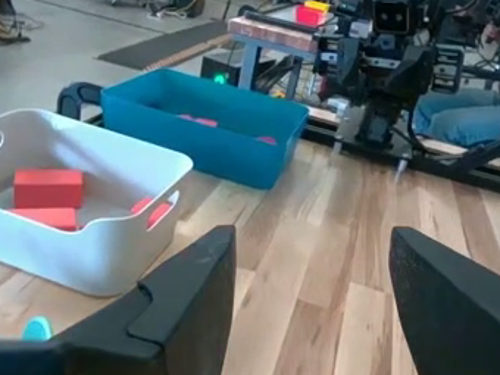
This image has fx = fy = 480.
Operator: Along the approach axis only, how far from the fingertips to the white bin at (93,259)?
1) 150 mm
2) 453 mm
3) 217 mm
4) 314 mm
Robot: 3
Operator: in gripper frame, up/down to the white bin?
1) 133 mm up
2) 133 mm down
Robot: 2
Operator: how far till the fingertips are even with the red block at (47,187)
1) 324 mm
2) 469 mm
Robot: 1
Operator: How far left or right of the fingertips is the red block at (47,187)?
1) 232 mm left
2) 232 mm right
Robot: 1
Operator: Tell me the sideways offset of the white bin relative to the end effector.
1) 151 mm right
2) 151 mm left
Robot: 2
